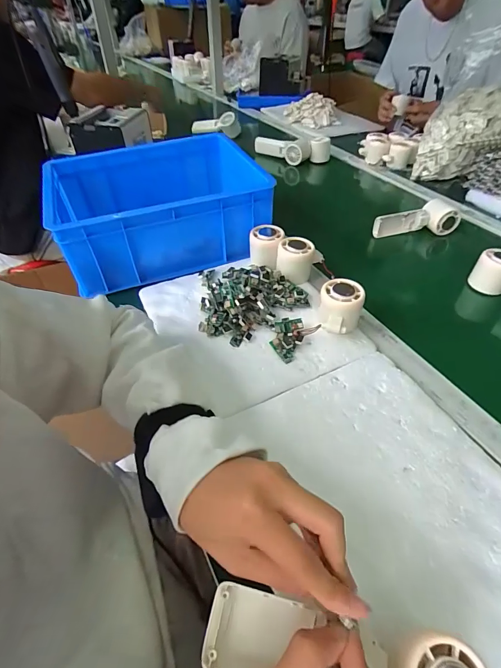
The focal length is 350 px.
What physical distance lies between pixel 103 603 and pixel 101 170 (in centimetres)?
64.6

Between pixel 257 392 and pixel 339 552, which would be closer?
pixel 339 552

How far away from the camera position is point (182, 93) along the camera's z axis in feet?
6.072

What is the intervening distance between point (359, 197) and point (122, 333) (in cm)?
90.1

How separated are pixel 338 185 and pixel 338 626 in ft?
3.418

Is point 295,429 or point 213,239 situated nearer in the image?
point 295,429

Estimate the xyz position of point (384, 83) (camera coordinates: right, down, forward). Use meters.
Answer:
(0.501, -0.934, 1.297)

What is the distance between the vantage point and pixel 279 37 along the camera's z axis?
6.473ft

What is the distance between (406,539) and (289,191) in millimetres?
946

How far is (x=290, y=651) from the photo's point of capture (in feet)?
0.628

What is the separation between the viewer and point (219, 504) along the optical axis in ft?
0.707

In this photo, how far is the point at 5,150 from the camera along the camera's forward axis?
0.912 meters

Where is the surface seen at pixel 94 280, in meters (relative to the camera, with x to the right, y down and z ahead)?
(-0.234, -0.080, 0.521)

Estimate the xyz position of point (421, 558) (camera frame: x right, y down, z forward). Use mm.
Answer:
(140, 184, 285)

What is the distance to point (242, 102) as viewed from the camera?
4.714ft

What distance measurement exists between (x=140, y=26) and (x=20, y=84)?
6.309ft

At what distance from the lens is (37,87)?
31.61 inches

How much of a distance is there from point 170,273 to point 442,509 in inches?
18.67

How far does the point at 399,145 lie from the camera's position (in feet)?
3.041

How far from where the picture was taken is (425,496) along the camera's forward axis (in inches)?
12.83

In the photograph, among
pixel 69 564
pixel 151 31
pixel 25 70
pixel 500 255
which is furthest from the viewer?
pixel 151 31

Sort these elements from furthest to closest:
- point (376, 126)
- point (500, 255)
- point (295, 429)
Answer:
point (376, 126), point (500, 255), point (295, 429)

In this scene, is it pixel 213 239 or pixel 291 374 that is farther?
pixel 213 239
